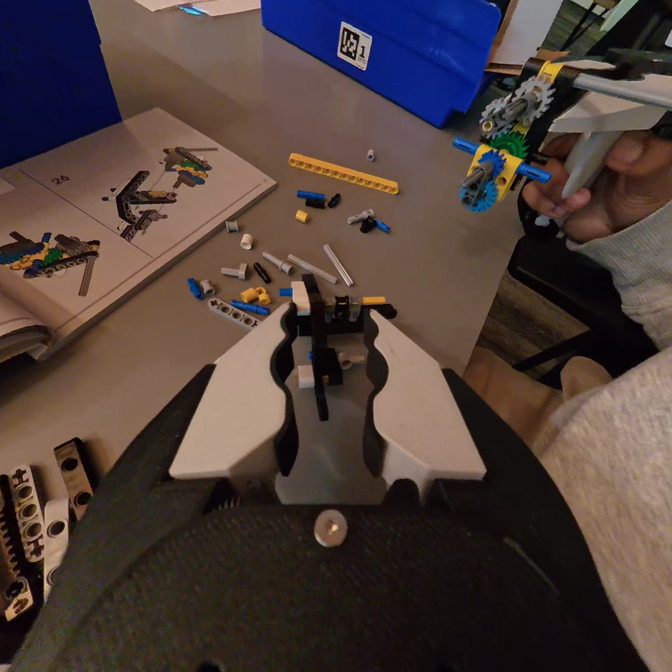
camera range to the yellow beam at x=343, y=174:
257 mm
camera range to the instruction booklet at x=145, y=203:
197 mm
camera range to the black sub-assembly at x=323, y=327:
155 mm
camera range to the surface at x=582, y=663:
37 mm
